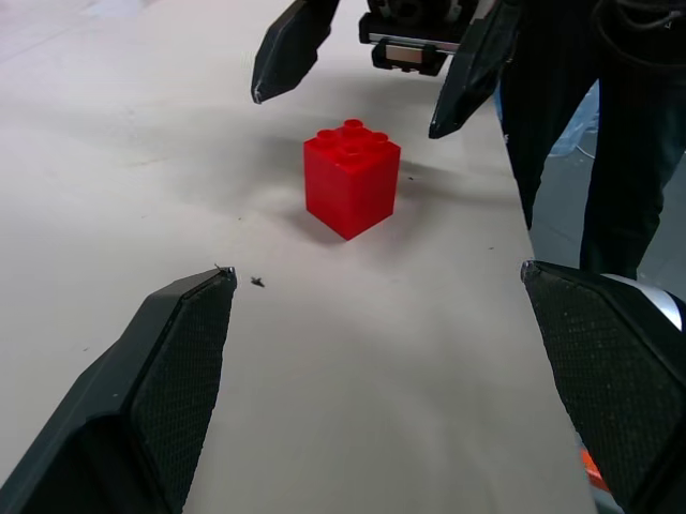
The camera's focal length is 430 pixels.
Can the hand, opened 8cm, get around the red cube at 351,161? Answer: yes
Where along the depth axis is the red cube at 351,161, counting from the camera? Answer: 17.4cm
